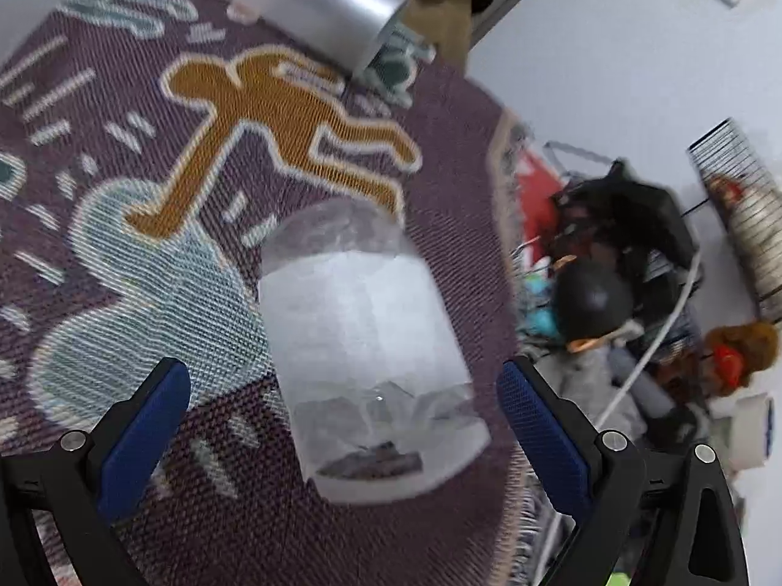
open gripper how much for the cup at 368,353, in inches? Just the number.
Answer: 2.6
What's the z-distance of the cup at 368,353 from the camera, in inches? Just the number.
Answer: 4.3
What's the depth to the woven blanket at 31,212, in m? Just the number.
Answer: 0.124
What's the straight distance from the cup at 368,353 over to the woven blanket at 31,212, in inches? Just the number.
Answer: 6.0
